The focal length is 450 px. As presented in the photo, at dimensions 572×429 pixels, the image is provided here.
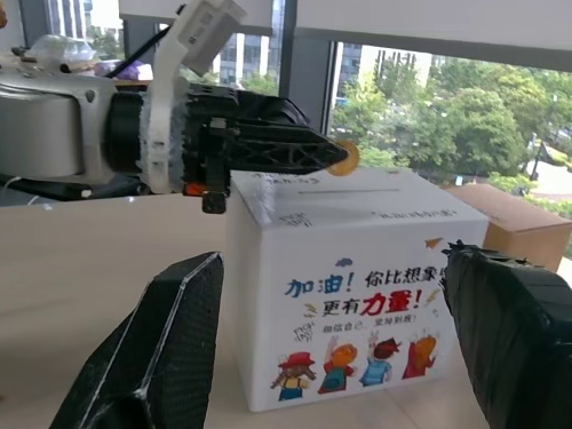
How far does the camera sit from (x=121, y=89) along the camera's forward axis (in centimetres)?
26.2

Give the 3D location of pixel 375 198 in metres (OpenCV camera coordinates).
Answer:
(0.064, -0.011, 0.322)

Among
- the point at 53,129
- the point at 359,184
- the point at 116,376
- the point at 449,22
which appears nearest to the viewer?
the point at 116,376

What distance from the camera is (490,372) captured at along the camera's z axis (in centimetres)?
7.5

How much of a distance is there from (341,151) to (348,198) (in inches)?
1.40

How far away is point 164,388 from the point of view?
0.064 m

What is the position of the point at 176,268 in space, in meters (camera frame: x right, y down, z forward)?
(-0.022, 0.011, 0.089)

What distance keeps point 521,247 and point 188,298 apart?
18.44 inches

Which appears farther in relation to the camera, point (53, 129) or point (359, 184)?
point (359, 184)

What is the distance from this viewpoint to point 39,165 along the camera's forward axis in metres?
0.244

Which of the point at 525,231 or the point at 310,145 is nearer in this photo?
the point at 310,145

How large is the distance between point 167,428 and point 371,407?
0.959ft

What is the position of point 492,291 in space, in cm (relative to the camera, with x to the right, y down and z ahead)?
(3.6, 1.4, 7.8)

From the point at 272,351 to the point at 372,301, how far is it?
2.99 inches

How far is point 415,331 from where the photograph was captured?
0.330 m

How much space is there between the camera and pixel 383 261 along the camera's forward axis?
0.298m

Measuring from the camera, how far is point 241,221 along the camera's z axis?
11.98 inches

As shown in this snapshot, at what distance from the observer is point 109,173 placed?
26.7cm

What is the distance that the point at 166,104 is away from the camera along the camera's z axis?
0.785 feet

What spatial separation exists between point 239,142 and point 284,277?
0.286 feet

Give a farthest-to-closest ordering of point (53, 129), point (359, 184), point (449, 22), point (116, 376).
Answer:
point (449, 22) > point (359, 184) > point (53, 129) > point (116, 376)

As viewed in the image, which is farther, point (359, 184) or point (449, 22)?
point (449, 22)

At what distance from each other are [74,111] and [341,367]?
24.0cm
